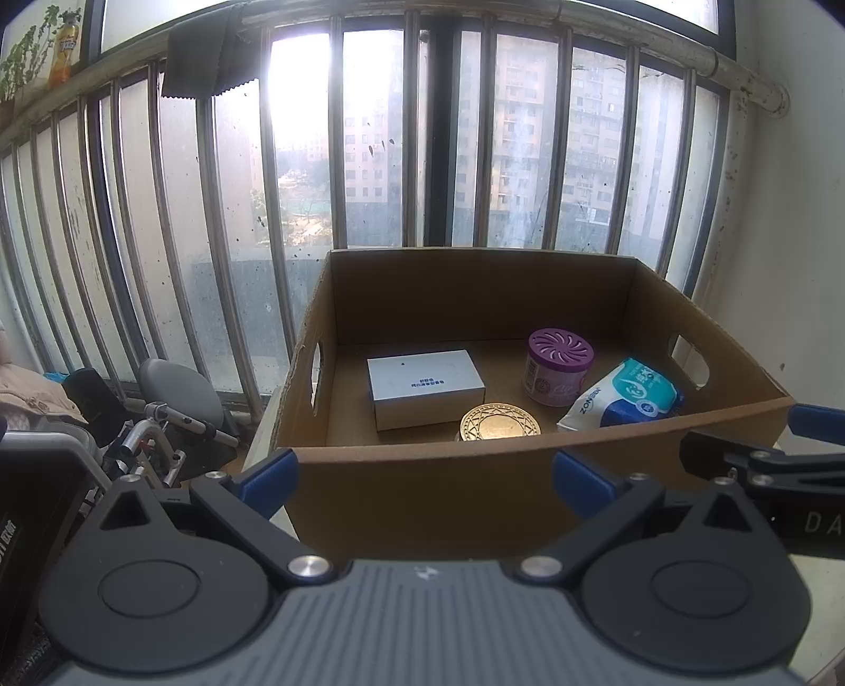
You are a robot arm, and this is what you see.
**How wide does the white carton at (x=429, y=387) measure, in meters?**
It measures about 0.091 meters.

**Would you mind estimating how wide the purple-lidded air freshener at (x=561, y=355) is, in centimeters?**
I'd put it at 5.4 centimeters.

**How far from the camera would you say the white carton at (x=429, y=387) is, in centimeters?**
About 32.4 centimeters from the camera.

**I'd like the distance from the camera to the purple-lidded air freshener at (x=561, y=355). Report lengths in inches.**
About 13.3 inches from the camera.

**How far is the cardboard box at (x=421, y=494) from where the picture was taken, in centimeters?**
It's about 18.2 centimeters away.

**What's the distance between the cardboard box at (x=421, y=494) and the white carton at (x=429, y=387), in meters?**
Roughly 0.148 meters.

